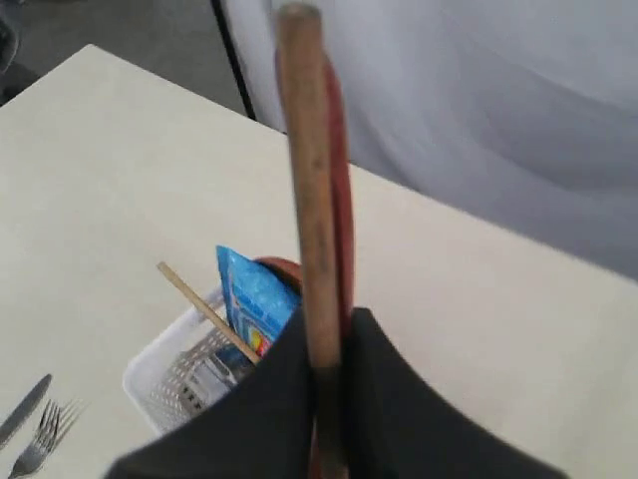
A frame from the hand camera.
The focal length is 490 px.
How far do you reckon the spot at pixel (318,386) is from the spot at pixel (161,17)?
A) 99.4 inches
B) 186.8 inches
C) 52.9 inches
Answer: A
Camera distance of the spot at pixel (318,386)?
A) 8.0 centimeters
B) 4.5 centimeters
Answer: A
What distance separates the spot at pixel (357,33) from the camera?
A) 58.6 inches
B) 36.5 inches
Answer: B
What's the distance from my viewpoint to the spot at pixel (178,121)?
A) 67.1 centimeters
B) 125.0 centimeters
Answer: A
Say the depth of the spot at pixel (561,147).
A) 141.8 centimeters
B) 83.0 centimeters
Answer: B
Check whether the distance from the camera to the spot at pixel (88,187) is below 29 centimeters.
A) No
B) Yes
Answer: A
